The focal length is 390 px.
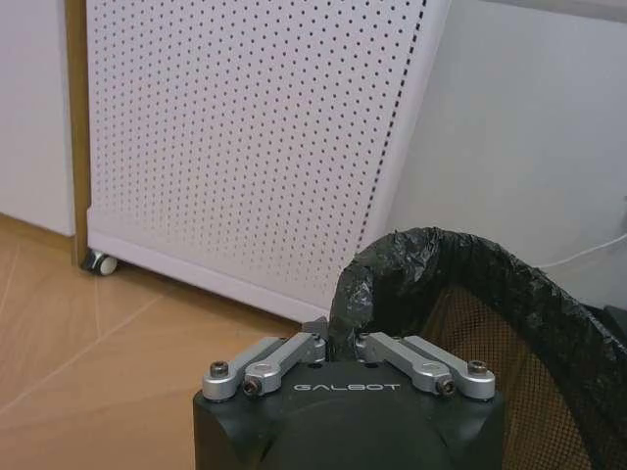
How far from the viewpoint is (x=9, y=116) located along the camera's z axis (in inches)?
27.81

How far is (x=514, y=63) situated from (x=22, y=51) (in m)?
0.990

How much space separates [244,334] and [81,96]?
1.690ft

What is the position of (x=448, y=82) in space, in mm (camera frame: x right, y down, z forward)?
(323, -384, 933)

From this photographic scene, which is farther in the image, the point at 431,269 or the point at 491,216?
the point at 491,216

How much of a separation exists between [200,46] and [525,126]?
0.757 metres

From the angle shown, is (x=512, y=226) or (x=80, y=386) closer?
(x=80, y=386)

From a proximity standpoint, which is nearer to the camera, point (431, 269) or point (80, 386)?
point (431, 269)

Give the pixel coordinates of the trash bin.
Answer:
(509, 293)

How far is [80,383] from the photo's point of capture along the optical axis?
1.809 ft

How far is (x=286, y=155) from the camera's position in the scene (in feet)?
1.966

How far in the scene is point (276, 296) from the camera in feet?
2.263

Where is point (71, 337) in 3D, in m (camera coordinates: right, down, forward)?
(-0.400, 0.158, 0.628)

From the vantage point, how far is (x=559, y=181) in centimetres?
93.5

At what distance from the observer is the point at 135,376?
0.583 metres

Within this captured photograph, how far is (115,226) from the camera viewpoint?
74.5 centimetres

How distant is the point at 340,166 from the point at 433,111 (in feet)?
1.666

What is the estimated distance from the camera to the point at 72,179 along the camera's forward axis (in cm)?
72.5
